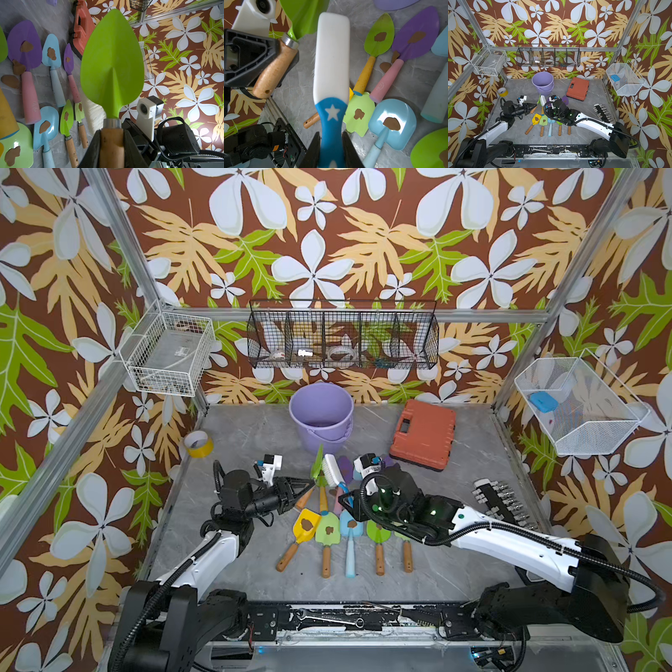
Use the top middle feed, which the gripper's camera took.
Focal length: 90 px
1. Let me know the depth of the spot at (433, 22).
20.2 centimeters.
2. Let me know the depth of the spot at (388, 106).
20.8 centimeters.
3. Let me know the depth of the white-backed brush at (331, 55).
9.3 centimeters.
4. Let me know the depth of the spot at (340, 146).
7.3 centimeters.
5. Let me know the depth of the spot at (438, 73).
19.1 centimeters.
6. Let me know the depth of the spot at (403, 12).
25.1 centimeters.
